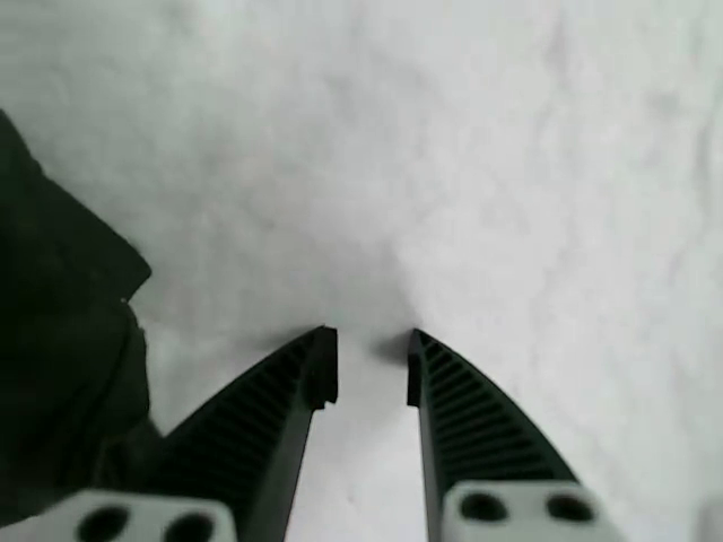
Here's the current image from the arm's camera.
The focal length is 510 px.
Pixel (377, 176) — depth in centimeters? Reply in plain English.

The camera is separated from pixel (377, 176) by 13.0 cm.

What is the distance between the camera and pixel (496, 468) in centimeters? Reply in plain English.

By my estimate, pixel (496, 468) is 8.5 cm from the camera.

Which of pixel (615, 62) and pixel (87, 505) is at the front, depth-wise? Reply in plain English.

Depth-wise, of pixel (615, 62) and pixel (87, 505), the nearer is pixel (87, 505).

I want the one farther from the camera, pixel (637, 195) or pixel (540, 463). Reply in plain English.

Between pixel (637, 195) and pixel (540, 463), the one lying at greater depth is pixel (637, 195).

